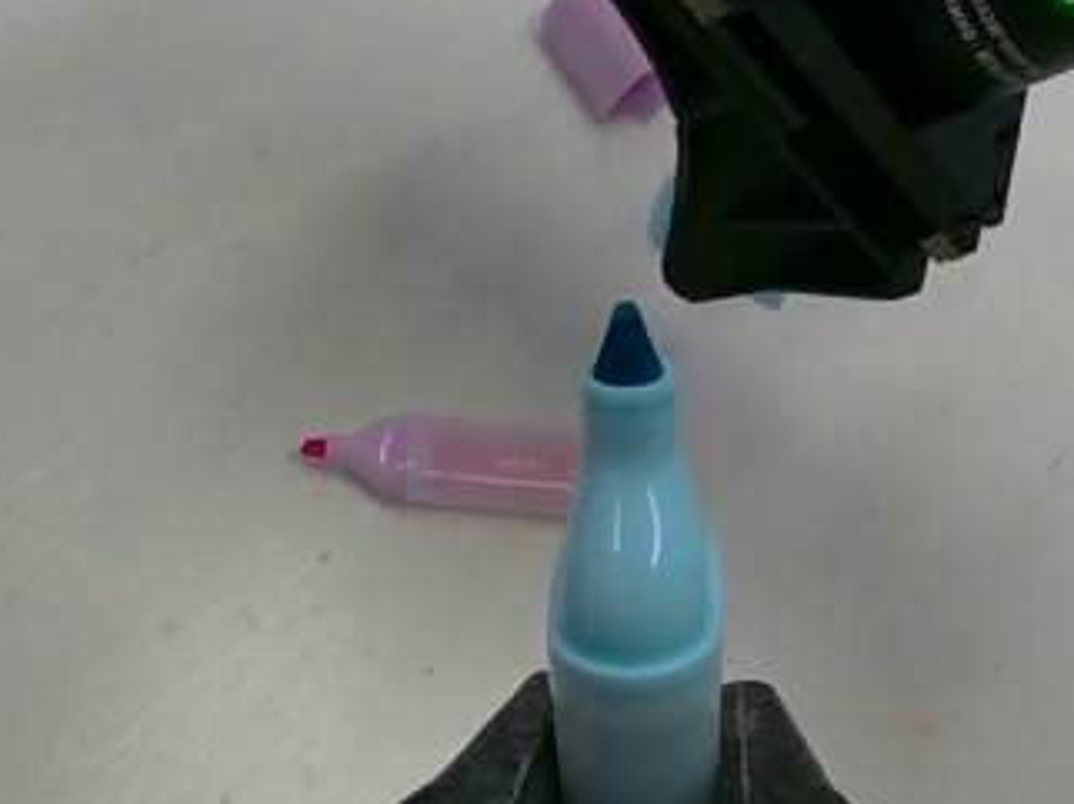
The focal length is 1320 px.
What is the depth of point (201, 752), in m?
0.303
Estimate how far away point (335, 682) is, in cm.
32.0
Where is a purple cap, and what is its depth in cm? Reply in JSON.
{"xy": [605, 65], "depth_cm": 39.9}
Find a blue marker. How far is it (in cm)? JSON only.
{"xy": [635, 598], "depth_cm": 9.9}
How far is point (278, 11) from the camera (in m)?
0.379
